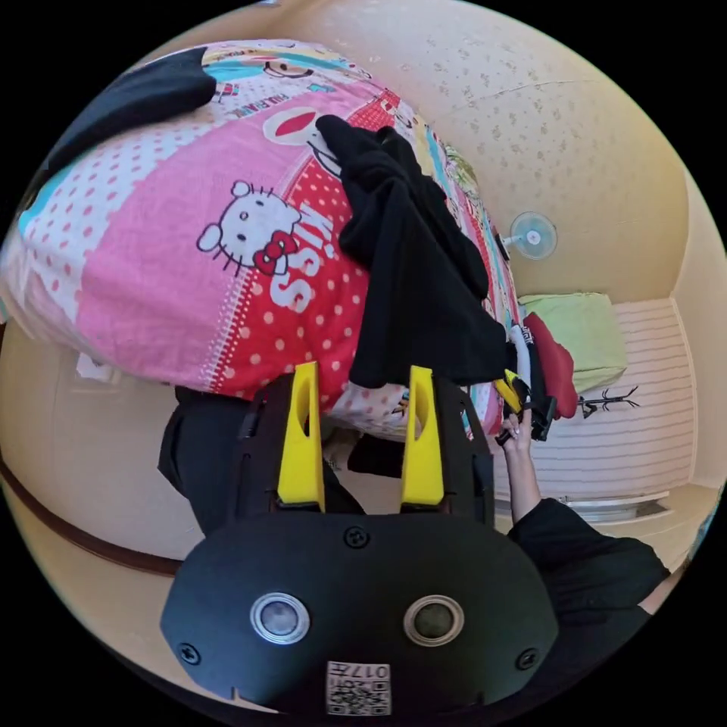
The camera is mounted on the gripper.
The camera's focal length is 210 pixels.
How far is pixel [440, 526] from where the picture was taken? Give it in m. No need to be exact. It's 0.05 metres away.
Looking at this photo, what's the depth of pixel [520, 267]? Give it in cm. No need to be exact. 177 centimetres.
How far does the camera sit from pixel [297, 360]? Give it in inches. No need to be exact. It's 7 inches away.
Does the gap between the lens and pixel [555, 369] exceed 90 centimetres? no
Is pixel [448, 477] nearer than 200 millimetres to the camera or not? yes
